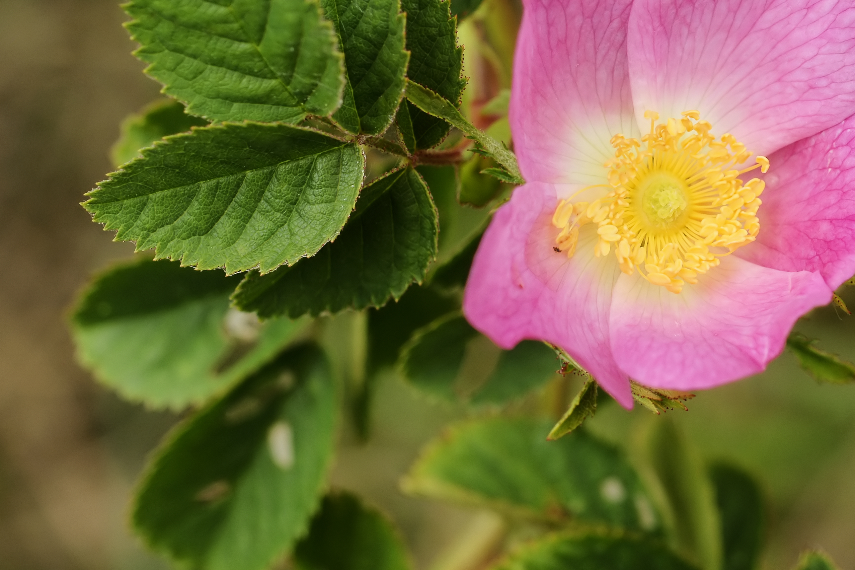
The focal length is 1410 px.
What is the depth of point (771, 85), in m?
0.12
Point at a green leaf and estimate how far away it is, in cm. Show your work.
Position in the image: (234, 195)
Edges: (87, 209), (360, 184)
Span in the image = √((360 − 87)² + (209 − 184)²) = 274 px
True span ≈ 2.0 cm
Distance from the camera = focal length × true span ÷ span in the image = 1410 × 2.0 ÷ 274 = 10.3 cm
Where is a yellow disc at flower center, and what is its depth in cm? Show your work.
Position in the image: (669, 202)
Edges: (556, 245), (766, 166)
Span in the image = √((766 − 556)² + (245 − 166)²) = 224 px
True span ≈ 2.0 cm
Distance from the camera = focal length × true span ÷ span in the image = 1410 × 2.0 ÷ 224 = 12.6 cm
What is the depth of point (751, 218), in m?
0.12
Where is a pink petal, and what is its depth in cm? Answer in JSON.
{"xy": [757, 22], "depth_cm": 11.7}
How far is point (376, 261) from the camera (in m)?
0.11
